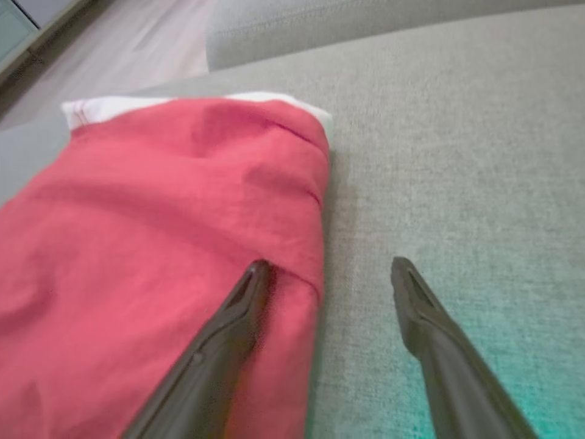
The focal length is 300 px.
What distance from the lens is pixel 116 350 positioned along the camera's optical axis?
3.39 inches

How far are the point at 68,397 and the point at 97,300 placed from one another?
0.031 m

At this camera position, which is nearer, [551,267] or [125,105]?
[551,267]

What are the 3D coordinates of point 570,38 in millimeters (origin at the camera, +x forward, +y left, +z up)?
(152, -153, 102)

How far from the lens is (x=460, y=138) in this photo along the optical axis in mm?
131

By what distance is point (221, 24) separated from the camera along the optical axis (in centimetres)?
44.8

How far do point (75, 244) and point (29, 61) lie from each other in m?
2.789

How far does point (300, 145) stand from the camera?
0.117 meters

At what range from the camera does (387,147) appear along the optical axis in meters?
0.143

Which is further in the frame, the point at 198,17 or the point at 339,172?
the point at 198,17

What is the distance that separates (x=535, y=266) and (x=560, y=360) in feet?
0.099

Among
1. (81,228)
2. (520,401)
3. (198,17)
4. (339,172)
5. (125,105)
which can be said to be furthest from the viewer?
(198,17)

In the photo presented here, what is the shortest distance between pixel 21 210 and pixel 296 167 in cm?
11.4

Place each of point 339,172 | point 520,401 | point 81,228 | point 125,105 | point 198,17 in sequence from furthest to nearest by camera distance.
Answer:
point 198,17, point 125,105, point 339,172, point 81,228, point 520,401

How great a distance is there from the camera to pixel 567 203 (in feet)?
0.323

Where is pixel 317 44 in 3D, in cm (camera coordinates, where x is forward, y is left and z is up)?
(40.1, -3.3, 22.4)

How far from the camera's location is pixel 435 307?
7.7 cm

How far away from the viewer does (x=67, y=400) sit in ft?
0.253

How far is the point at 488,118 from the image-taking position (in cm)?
13.3

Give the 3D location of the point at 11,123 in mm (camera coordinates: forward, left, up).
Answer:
(1665, 1436, 490)

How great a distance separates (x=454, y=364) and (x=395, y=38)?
21.9 cm

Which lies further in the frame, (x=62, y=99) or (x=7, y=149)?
(x=62, y=99)

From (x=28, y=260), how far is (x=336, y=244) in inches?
4.45
